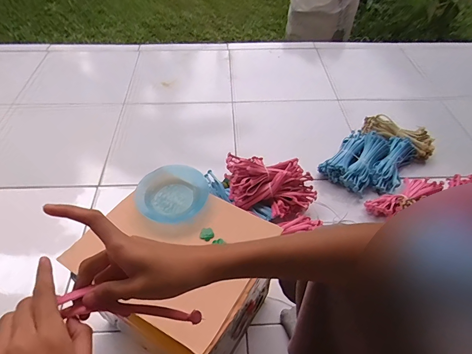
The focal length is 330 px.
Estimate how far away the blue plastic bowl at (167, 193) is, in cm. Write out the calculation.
Opposite edges: (135, 192), (210, 192)
Real span ≈ 13.8 cm
Apparent span = 210 - 135 = 75 px
Distance = focal length * real span / apparent span = 330 * 13.8 / 75 = 60.7 cm
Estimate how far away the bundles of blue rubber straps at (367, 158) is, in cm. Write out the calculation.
Opposite edges: (322, 162), (411, 162)
Real span ≈ 26.1 cm
Apparent span = 411 - 322 = 89 px
Distance = focal length * real span / apparent span = 330 * 26.1 / 89 = 96.8 cm
